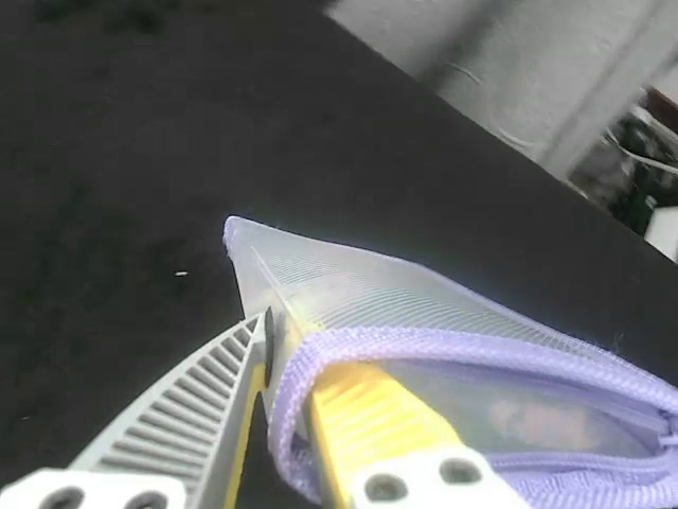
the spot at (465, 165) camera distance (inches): 14.8
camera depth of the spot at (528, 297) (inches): 13.6
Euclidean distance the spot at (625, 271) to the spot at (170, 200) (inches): 13.4
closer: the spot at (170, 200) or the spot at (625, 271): spot at (170, 200)
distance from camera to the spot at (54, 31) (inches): 13.7
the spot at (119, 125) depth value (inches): 13.1
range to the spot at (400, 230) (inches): 13.5
